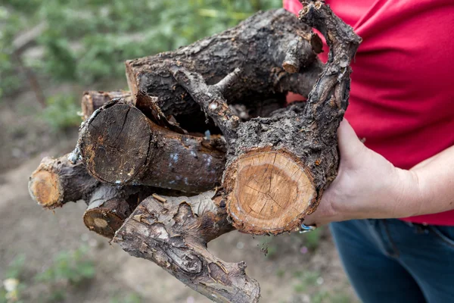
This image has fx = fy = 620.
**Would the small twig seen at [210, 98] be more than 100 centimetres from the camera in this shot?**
nope

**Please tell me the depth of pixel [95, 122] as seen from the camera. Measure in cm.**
63.6 centimetres

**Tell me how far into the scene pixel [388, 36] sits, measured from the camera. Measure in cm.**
67.4 centimetres

